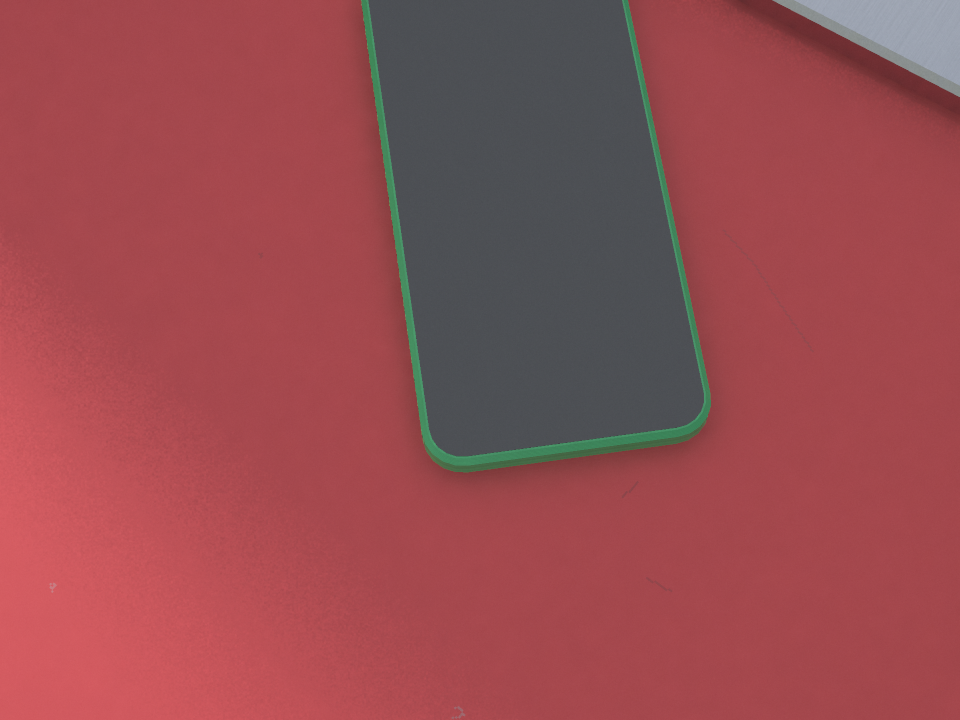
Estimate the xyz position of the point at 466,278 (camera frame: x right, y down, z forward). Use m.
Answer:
(-0.004, -0.022, 0.502)

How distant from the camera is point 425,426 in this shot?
19.10 inches

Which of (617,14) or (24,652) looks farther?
(617,14)

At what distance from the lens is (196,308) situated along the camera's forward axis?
0.51 meters

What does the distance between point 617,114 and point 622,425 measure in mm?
94

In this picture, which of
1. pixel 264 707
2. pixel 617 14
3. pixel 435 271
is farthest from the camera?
pixel 617 14

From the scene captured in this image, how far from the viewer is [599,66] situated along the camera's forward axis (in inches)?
20.81

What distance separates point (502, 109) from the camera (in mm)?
523

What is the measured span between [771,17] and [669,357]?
4.55 inches

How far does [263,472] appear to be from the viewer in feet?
1.60

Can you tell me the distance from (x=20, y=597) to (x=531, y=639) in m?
0.13

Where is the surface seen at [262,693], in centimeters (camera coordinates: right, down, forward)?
(-5.5, 8.4, 46.5)

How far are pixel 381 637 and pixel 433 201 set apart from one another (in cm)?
12.2

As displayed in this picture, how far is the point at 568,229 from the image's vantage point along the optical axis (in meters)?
0.51

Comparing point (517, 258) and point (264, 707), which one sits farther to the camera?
point (517, 258)

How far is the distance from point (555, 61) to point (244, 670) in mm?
193

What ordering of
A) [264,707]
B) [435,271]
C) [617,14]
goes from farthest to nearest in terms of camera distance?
[617,14], [435,271], [264,707]

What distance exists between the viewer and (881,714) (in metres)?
0.46

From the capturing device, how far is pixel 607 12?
1.759 ft

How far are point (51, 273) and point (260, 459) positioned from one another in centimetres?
8.2

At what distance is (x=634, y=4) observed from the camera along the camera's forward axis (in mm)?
547

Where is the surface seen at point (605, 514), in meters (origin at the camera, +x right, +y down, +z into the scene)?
(0.033, 0.040, 0.483)
